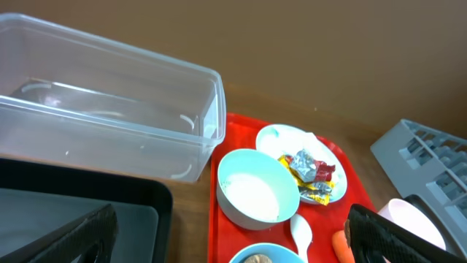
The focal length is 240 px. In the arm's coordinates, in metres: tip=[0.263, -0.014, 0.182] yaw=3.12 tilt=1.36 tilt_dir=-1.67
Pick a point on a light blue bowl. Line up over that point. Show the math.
Light blue bowl: at (245, 161)
Spot straight below the gripper: below the image
Gap right in the image ~ 0.077 m
Gap up in the image ~ 0.205 m
Image right, in the arm's axes = (cos(yaw), sin(yaw)) = (cos(3.12), sin(3.12)) = (-1.000, 0.022)
Image up, in the arm's axes = (-sin(yaw), cos(yaw)) = (-0.022, -1.000)
Move = gap right * image right + gap up * image up = 0.077 * (-1.000, 0.022) + 0.205 * (-0.022, -1.000) = (-0.082, -0.203) m
Goal = tip + move = (0.263, -0.014) + (-0.082, -0.203) = (0.181, -0.217) m
Distance to move = sqrt((-0.082)**2 + (-0.203)**2) = 0.219 m
Lined up to begin with (within 0.02 m)? 0.219 >= 0.02, so no
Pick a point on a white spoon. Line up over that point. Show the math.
White spoon: at (300, 229)
Spot straight below the gripper: below the image
Gap right in the image ~ 0.166 m
Gap up in the image ~ 0.121 m
Image right, in the arm's axes = (cos(yaw), sin(yaw)) = (cos(3.12), sin(3.12)) = (-1.000, 0.022)
Image up, in the arm's axes = (-sin(yaw), cos(yaw)) = (-0.022, -1.000)
Move = gap right * image right + gap up * image up = 0.166 * (-1.000, 0.022) + 0.121 * (-0.022, -1.000) = (-0.169, -0.117) m
Goal = tip + move = (0.263, -0.014) + (-0.169, -0.117) = (0.094, -0.131) m
Distance to move = sqrt((-0.169)**2 + (-0.117)**2) = 0.206 m
Lined up to begin with (within 0.02 m)? 0.206 >= 0.02, so no
